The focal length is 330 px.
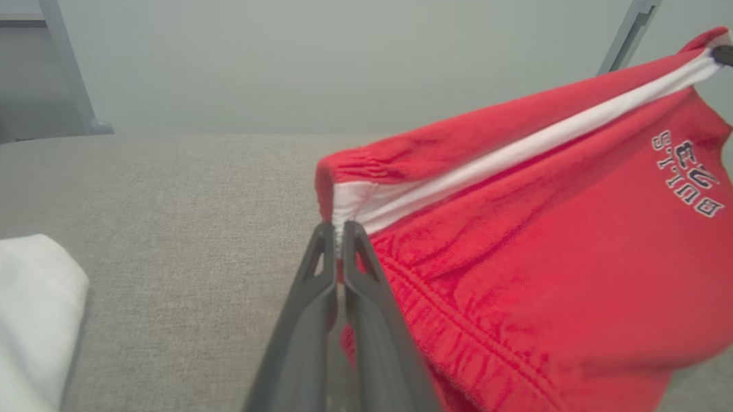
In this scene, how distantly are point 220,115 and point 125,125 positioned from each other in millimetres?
173

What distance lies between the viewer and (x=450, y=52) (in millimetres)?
600

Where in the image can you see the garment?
(523,254)

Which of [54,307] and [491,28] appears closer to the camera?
[54,307]

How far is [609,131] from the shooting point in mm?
198

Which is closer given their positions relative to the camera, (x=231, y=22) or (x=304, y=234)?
(x=304, y=234)

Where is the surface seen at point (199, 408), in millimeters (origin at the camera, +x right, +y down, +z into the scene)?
(-66, 81, 126)

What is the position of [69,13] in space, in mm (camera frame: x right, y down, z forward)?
(-445, -289, 453)

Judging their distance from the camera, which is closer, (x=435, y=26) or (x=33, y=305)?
(x=33, y=305)

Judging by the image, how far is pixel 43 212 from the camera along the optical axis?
0.200 metres

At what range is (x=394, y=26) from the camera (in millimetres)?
554

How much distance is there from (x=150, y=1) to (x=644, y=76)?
0.598m

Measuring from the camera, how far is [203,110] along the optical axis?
58.0cm

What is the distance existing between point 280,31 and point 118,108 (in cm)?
31.9

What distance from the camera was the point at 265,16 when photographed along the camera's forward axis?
0.508 metres

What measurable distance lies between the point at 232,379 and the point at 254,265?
64 mm

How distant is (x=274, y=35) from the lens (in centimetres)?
52.8

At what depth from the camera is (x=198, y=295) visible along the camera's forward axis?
16.6 cm
